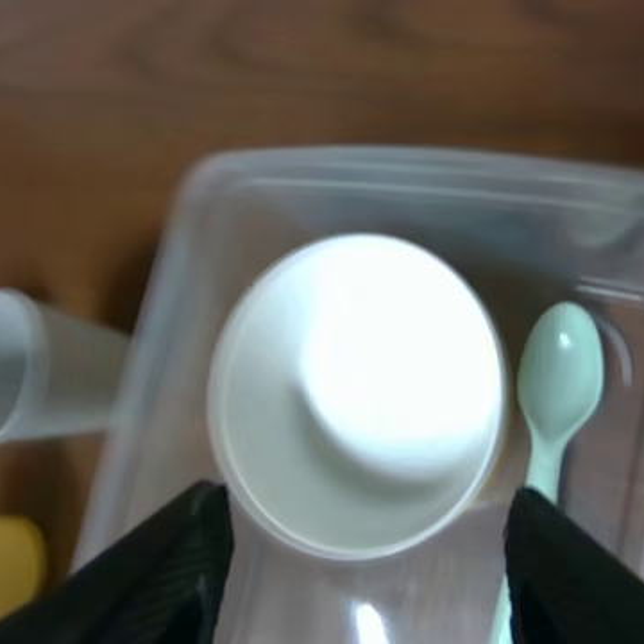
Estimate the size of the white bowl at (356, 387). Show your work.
Actual size ≈ 11.8 cm
Edge pixels: (356, 235), (356, 559)
Size in pixels = 559 - 235 = 324 px
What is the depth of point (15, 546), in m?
0.341
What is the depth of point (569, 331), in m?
0.231
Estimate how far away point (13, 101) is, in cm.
47.3
